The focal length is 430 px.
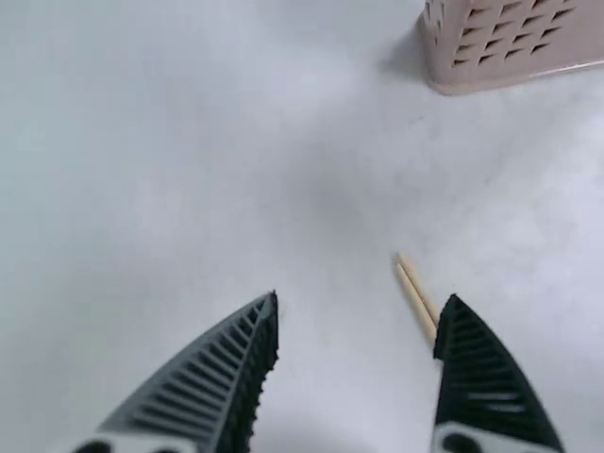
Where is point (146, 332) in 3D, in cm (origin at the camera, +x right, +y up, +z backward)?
(-10.8, -7.3, -29.4)

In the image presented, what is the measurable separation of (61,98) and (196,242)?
17.3 cm

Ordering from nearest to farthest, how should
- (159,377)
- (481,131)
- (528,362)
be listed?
1. (159,377)
2. (528,362)
3. (481,131)

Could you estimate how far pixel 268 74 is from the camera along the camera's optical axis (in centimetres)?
32.2

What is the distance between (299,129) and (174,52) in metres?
0.125

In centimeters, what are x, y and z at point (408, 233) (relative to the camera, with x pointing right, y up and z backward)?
(6.9, -0.4, -28.0)

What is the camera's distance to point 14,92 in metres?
0.358

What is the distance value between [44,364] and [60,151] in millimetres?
161

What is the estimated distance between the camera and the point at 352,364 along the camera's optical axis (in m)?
0.269

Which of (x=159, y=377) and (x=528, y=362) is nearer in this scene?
(x=159, y=377)

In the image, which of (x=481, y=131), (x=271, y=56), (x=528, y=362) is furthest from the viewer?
(x=271, y=56)

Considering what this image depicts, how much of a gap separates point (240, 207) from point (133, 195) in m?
0.084

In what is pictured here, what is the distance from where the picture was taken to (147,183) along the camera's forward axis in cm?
31.9

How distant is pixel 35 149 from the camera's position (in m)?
0.342

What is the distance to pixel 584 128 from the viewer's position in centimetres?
27.6

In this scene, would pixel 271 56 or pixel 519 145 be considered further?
pixel 271 56

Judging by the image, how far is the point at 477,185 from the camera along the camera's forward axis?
28.0 centimetres

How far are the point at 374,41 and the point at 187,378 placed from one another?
0.946 feet

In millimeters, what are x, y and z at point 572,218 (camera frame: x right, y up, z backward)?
(167, 5, -266)

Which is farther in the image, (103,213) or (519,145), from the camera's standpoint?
(103,213)

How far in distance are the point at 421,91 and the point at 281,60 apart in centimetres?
10.6

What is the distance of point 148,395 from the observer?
0.087m

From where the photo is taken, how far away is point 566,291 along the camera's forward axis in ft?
0.845
